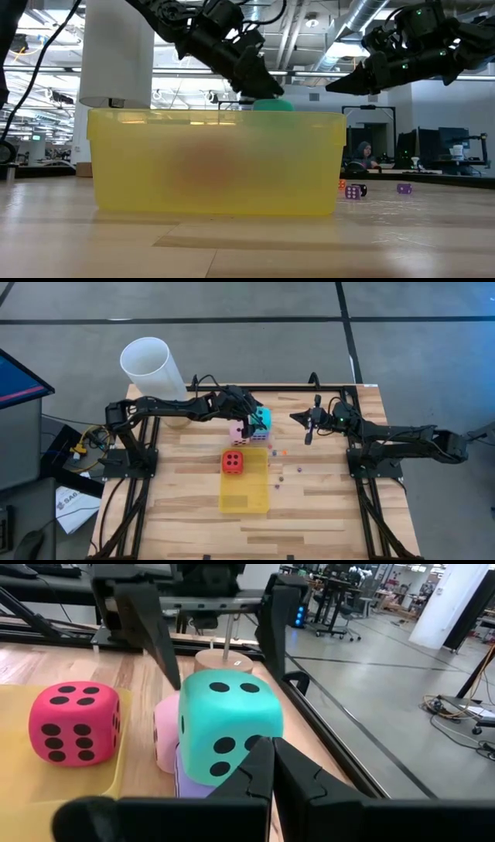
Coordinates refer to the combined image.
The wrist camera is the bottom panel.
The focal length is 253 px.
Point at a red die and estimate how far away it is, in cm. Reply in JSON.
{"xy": [75, 722], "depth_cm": 27.0}
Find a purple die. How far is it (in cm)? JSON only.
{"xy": [193, 785], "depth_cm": 22.6}
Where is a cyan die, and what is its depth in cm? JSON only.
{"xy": [224, 722], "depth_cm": 18.5}
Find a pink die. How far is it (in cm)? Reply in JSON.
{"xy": [164, 743], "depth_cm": 28.7}
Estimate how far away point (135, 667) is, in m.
0.55
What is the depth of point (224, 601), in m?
0.22
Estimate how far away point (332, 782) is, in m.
0.07
